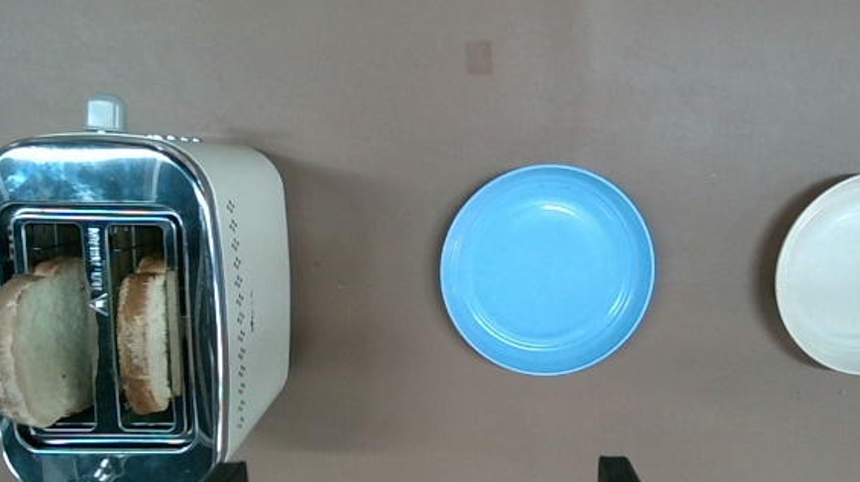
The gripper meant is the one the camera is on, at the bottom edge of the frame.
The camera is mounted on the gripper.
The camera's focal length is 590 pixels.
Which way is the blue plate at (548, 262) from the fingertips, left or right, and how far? Right: 8.9cm.
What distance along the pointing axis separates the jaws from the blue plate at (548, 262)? 39.7cm.
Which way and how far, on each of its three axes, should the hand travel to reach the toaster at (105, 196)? Left: 21.4cm / up: 7.7cm / forward: 20.8cm.
